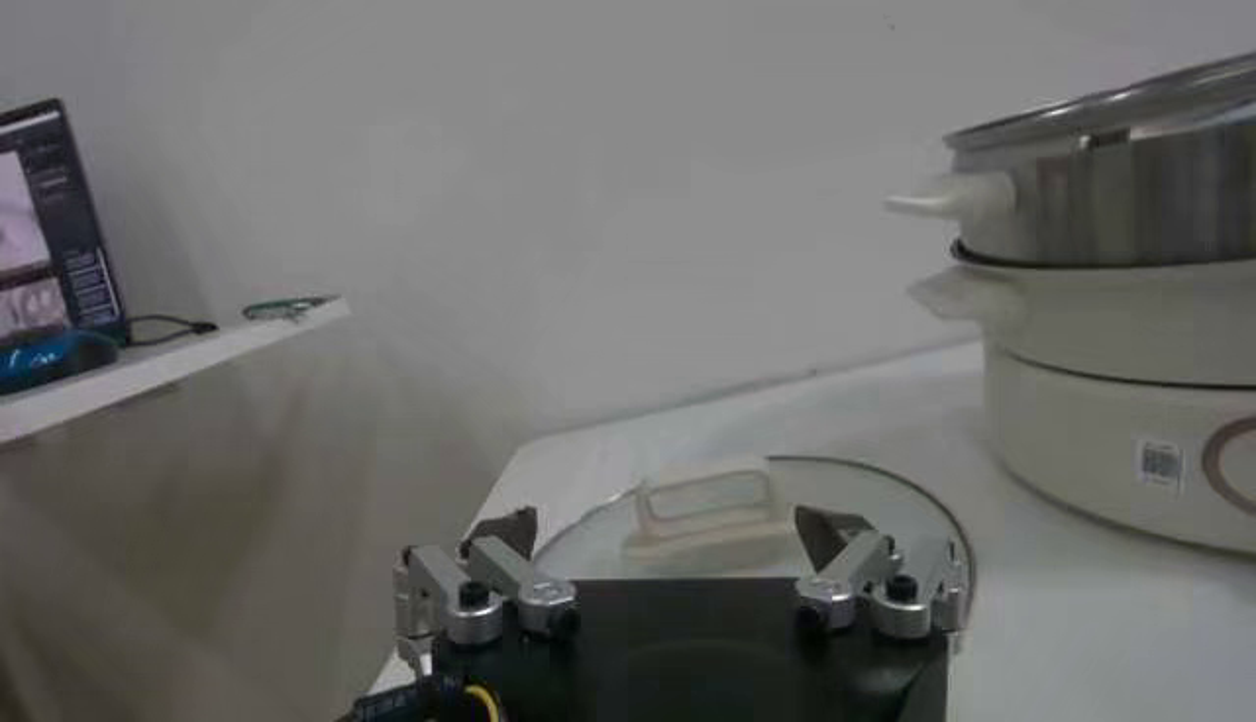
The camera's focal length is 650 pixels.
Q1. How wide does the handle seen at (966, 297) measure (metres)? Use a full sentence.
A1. The estimated width of the handle seen at (966, 297) is 0.029m.

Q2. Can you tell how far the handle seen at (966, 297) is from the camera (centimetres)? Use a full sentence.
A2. The handle seen at (966, 297) appears at a camera distance of 37.2cm.

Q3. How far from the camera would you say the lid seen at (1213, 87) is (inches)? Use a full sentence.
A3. Relative to the camera, the lid seen at (1213, 87) sits at a depth of 9.9in.

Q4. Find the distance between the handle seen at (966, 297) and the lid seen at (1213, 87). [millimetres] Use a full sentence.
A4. A string stretched from the handle seen at (966, 297) to the lid seen at (1213, 87) would measure 144mm.

